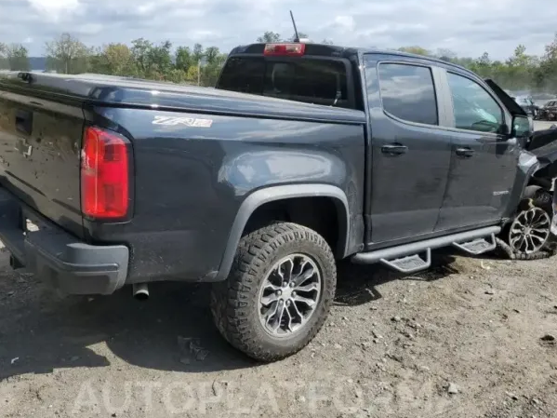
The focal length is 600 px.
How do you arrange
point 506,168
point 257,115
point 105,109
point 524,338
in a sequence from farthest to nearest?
1. point 506,168
2. point 524,338
3. point 257,115
4. point 105,109

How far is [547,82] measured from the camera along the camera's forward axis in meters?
57.3

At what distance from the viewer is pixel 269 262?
3.49m

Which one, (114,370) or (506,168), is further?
(506,168)

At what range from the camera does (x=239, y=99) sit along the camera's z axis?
3.35 meters

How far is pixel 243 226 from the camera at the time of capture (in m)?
3.34

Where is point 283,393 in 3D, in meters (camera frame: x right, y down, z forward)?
(0.03, 1.05, 3.41)

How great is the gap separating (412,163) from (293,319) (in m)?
1.43

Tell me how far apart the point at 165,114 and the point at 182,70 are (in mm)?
32899

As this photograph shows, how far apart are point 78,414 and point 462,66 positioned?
407 cm

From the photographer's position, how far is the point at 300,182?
3.59 metres

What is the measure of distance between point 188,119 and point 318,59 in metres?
1.62

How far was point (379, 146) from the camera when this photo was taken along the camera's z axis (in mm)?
4045

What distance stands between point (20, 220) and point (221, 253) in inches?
56.4

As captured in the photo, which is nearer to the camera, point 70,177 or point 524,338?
point 70,177

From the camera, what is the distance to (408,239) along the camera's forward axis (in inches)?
180

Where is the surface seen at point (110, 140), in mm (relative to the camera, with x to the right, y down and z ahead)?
(-806, -330, 2841)

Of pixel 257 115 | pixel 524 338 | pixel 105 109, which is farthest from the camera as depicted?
pixel 524 338

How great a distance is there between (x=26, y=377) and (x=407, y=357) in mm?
2335

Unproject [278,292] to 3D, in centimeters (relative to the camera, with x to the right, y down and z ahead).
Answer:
(0, 52, 368)

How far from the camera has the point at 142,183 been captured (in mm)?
2950

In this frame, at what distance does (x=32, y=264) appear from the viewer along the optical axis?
10.6 ft

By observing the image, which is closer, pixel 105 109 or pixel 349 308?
pixel 105 109
